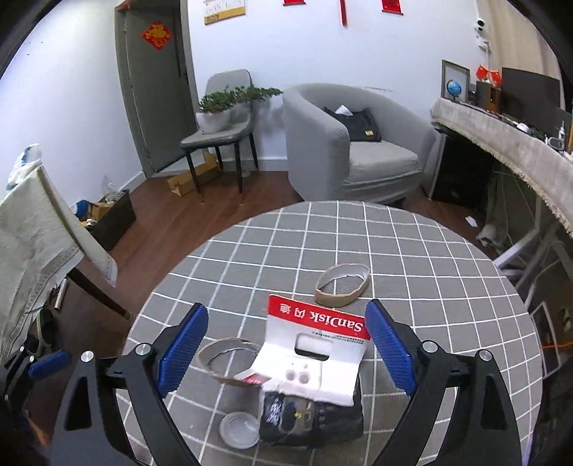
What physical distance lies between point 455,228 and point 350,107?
0.964 meters

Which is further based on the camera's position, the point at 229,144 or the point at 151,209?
the point at 151,209

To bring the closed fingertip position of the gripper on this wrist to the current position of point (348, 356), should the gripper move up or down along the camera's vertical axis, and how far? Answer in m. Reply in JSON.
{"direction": "down", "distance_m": 0.048}

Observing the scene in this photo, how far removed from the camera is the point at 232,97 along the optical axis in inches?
42.28

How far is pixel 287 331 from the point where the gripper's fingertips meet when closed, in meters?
0.036

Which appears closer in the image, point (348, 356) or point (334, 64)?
point (348, 356)

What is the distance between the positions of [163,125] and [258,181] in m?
1.460

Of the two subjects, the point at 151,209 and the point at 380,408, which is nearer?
the point at 380,408

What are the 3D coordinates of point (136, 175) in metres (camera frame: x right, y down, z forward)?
(-1.537, -0.679, 1.813)

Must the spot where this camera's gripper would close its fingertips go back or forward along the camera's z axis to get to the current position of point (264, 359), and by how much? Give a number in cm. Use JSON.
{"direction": "forward", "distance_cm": 1.9}

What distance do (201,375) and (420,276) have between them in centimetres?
24.7

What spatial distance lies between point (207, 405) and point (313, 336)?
0.351 feet

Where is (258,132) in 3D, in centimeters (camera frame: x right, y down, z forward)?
(-20.7, -81.4, 149.5)

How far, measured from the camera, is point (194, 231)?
117.0 cm

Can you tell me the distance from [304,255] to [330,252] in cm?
3.0

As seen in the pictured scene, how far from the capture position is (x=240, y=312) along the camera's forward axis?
0.204 metres

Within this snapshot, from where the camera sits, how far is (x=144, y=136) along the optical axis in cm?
173.6

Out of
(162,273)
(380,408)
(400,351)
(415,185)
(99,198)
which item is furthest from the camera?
(99,198)

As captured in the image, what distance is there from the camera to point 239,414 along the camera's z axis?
13.0 cm

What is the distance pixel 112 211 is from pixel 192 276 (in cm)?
135.0

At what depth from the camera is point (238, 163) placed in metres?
1.199

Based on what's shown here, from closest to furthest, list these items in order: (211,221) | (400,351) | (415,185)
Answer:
(400,351)
(415,185)
(211,221)

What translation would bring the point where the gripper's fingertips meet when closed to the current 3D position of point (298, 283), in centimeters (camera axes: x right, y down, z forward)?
(1.2, 0.6, 9.7)

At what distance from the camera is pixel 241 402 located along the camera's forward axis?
0.138 metres

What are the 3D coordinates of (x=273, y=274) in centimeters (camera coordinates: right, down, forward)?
(-1.4, 3.5, 23.7)

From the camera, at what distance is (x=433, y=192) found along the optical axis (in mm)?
1225

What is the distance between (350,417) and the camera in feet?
0.351
